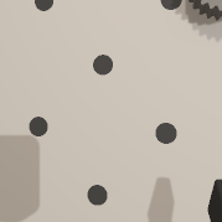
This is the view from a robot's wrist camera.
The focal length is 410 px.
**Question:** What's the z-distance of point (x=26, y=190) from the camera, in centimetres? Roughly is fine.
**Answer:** approximately 22 cm

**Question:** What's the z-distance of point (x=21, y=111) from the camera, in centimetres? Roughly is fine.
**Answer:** approximately 22 cm

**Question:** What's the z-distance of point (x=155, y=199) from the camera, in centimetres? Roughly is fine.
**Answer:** approximately 21 cm

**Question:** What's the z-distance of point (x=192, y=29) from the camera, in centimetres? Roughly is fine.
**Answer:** approximately 20 cm

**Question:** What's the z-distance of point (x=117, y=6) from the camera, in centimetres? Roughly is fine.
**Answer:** approximately 21 cm

